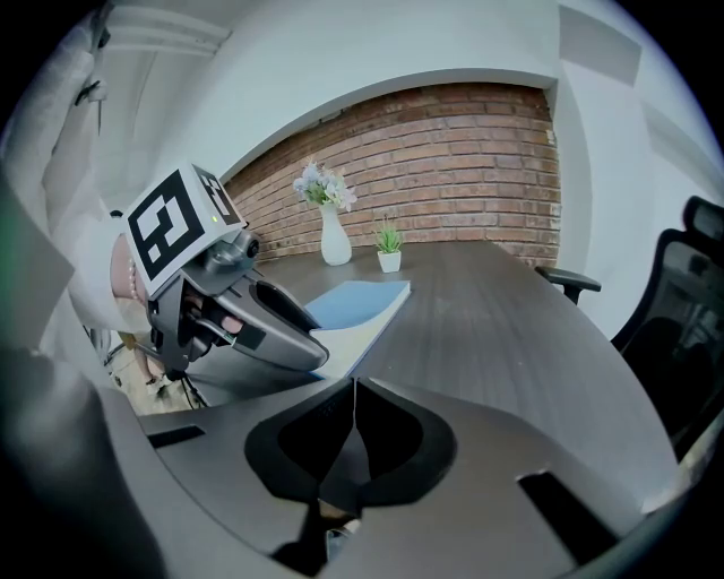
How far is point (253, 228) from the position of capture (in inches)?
44.12

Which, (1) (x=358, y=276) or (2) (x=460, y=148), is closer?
(1) (x=358, y=276)

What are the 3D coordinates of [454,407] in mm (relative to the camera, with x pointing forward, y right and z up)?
(63, 43, -52)

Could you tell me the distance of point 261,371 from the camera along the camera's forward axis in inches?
6.93

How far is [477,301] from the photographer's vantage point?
232 millimetres

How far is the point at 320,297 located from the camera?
32.4 cm

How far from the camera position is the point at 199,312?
96 millimetres

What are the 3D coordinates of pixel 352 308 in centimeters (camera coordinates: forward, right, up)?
(26.6, -1.0, -2.3)

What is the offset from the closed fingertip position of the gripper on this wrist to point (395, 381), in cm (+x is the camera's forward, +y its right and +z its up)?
(3.7, 4.0, -2.7)

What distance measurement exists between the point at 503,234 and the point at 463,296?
609 millimetres

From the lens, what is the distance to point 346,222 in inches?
33.02

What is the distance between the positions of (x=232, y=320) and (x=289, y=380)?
0.314ft

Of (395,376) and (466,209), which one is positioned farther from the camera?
(466,209)

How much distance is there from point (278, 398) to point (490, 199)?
34.16 inches

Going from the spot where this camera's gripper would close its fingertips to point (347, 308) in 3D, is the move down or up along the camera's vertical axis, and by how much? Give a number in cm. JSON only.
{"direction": "up", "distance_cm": 3.0}

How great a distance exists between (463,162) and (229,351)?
3.061 ft

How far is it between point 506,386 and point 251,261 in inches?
10.05

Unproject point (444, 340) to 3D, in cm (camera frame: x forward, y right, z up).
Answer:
(17.6, 9.6, -5.3)

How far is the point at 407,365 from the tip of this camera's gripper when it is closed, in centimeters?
7.7

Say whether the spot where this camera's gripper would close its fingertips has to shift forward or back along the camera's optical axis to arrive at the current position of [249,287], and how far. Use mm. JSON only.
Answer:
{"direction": "forward", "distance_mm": 20}

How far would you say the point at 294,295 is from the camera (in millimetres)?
384

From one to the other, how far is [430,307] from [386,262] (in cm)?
19.6

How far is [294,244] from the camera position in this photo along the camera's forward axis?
103.2 centimetres

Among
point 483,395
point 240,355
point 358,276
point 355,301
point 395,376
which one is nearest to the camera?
point 483,395

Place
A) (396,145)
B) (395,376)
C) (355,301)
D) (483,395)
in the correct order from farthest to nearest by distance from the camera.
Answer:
(396,145), (355,301), (395,376), (483,395)

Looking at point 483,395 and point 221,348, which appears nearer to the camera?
point 483,395

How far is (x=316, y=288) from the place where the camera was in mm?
399
